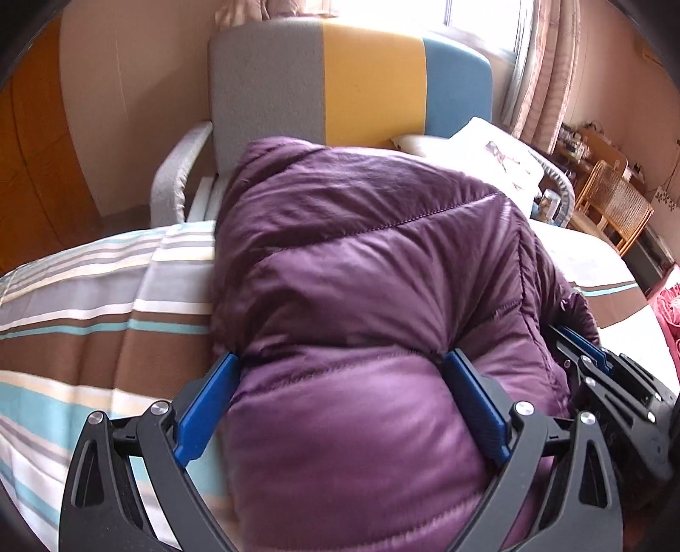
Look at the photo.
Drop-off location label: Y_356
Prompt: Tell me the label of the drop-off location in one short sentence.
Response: The drop-off location is labelled Y_356.

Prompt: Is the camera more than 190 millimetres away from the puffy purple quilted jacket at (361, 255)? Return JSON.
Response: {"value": false}

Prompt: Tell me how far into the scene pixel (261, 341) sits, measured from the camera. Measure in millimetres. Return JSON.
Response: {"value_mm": 105}

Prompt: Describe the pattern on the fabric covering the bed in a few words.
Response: Stripes in brown, blue, white and grey

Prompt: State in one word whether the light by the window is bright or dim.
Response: Bright

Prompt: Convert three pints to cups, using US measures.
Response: Six US cups

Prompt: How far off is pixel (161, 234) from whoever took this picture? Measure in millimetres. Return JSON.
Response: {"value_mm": 233}

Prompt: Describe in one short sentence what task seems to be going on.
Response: A gripper seems to be handling or folding a puffy purple garment on a bed.

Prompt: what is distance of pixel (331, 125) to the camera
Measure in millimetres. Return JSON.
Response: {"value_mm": 750}

